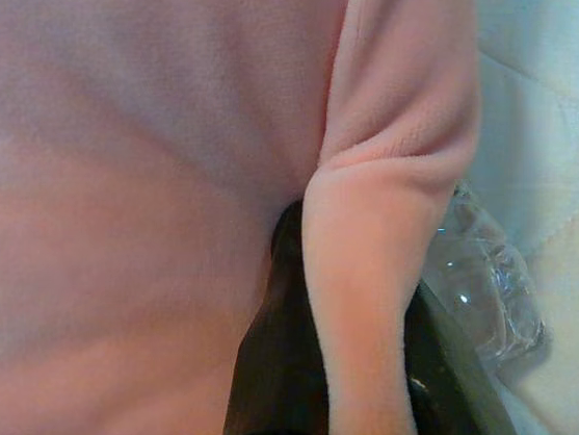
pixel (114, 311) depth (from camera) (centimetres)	8
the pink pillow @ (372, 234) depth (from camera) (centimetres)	7
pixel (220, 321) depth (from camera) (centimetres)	9
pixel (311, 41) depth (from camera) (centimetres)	7
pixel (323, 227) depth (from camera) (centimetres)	7
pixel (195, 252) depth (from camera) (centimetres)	9
